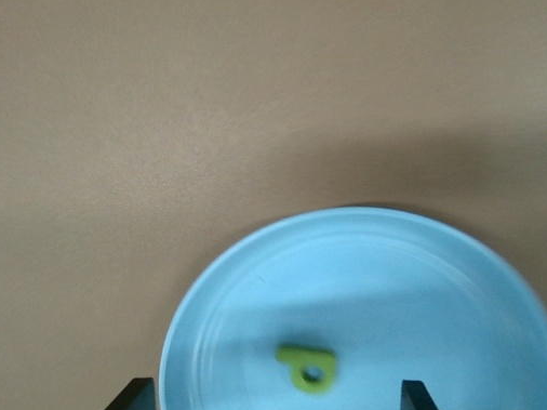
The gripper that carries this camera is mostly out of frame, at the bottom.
The gripper is lined up with the blue plate at (390, 289) once it moves 0.05 m right and 0.03 m up.
Depth-wise, along the approach, the blue plate at (390, 289) lies in front of the fingers by 0.05 m.
